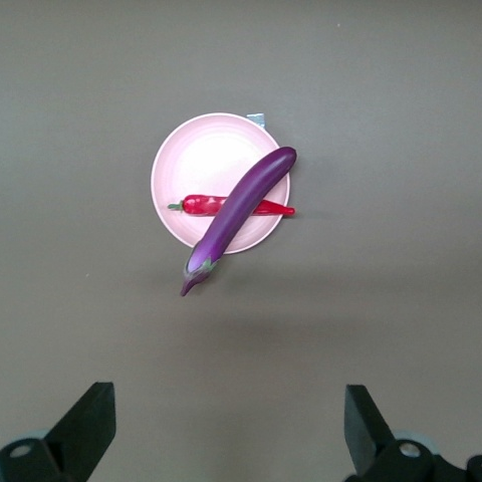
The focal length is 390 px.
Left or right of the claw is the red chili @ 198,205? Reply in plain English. In the photo, the red chili @ 198,205 is found to the left of the gripper.
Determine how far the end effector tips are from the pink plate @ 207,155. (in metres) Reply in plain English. From the fingertips, the distance to the pink plate @ 207,155 comes to 0.444 m.
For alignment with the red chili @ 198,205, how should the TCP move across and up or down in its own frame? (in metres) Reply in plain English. The sideways and vertical offset from the gripper's axis to the red chili @ 198,205 is 0.072 m left and 0.084 m up.
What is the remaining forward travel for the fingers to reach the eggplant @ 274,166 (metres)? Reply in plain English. The forward offset of the eggplant @ 274,166 from the gripper's fingertips along the gripper's axis is 0.357 m.
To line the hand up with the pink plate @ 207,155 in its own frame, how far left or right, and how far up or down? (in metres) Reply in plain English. To line the gripper up with the pink plate @ 207,155 in its own frame, it should move 0.061 m left and 0.157 m up.
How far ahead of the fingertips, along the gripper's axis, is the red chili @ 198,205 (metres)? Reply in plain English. Along the gripper's pointing direction, the red chili @ 198,205 lies ahead of the fingertips by 0.393 m.
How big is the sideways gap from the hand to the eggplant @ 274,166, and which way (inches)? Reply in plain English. The lateral move that lines the hand up with the eggplant @ 274,166 is 1.3 in right.
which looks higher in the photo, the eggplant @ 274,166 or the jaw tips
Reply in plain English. The eggplant @ 274,166 is higher in the photo.
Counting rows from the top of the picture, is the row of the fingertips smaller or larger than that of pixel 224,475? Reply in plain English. The row number is smaller for the fingertips.
